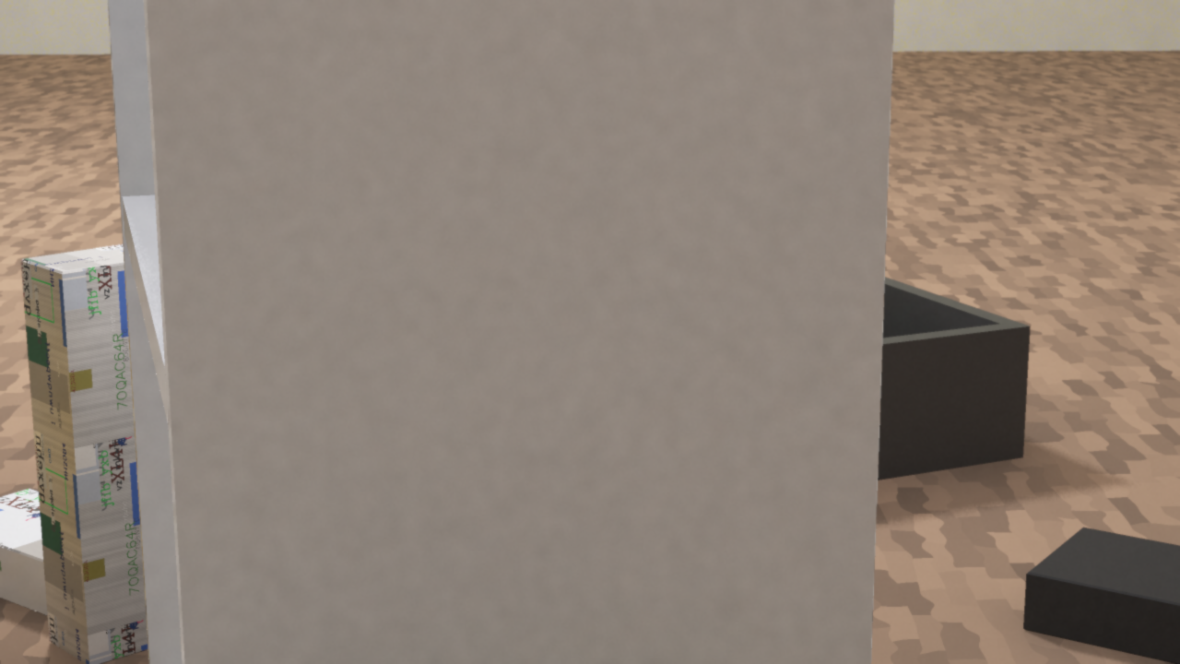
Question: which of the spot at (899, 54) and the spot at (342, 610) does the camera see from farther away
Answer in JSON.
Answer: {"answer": "spot at (899, 54)"}

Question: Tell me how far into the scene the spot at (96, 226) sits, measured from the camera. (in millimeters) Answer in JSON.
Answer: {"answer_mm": 1737}

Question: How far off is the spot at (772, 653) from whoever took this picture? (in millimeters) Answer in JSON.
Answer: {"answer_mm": 481}

